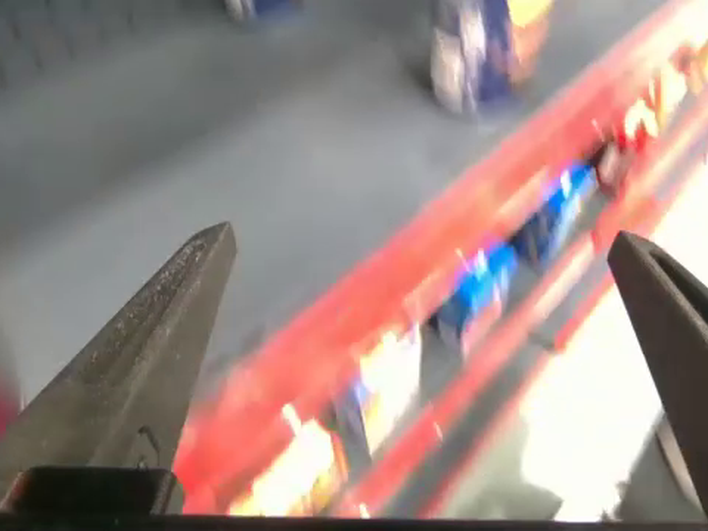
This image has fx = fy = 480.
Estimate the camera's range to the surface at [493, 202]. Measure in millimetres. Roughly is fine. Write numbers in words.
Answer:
Three hundred six millimetres
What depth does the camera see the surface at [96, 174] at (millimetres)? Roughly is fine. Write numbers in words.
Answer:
Two hundred eighty-eight millimetres
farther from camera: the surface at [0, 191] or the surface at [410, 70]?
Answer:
The surface at [410, 70]
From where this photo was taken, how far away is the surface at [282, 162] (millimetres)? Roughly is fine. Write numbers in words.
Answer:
Two hundred ninety-two millimetres
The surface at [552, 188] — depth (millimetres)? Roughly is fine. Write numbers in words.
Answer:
Three hundred fifty-nine millimetres
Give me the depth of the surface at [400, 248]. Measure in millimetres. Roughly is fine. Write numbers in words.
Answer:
Two hundred sixty millimetres
